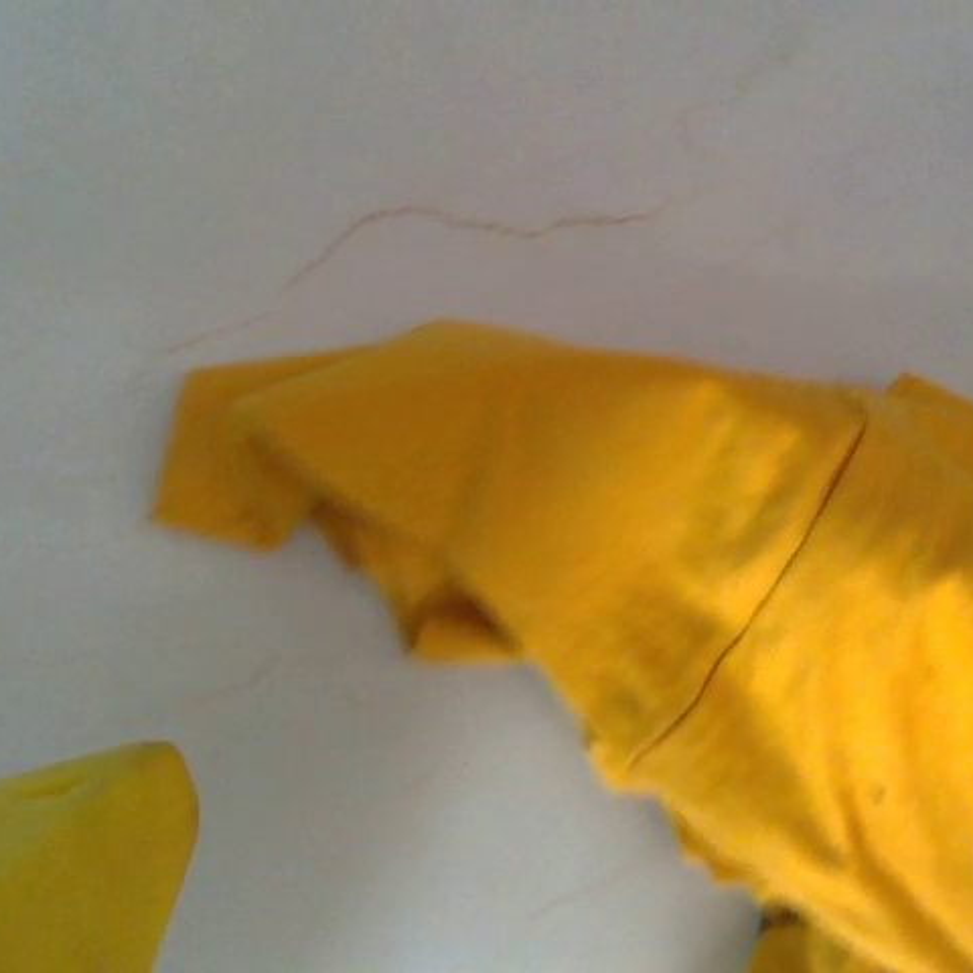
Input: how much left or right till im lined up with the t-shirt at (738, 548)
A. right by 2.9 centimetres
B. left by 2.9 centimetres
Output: A
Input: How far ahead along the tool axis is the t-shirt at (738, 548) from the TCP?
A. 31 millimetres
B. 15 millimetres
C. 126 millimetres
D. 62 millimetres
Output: D
